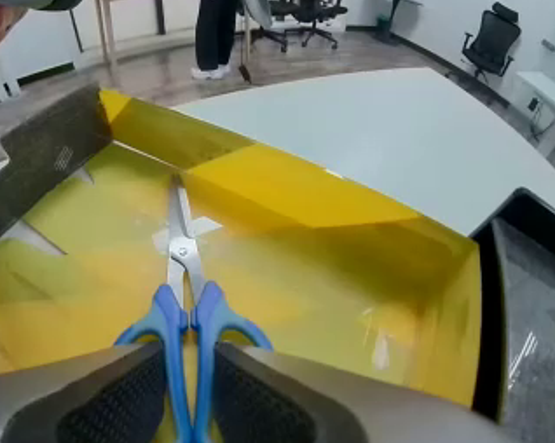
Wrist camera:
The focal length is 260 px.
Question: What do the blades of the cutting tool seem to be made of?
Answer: They seem to be made of shiny metal.

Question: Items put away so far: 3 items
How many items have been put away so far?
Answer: 3 items

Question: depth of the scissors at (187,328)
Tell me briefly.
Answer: About 12.4 cm from the camera.

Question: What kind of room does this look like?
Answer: An office or workroom

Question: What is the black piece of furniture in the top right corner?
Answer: An office chair

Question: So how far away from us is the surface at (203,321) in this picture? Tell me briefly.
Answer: Approximately 12.2 cm.

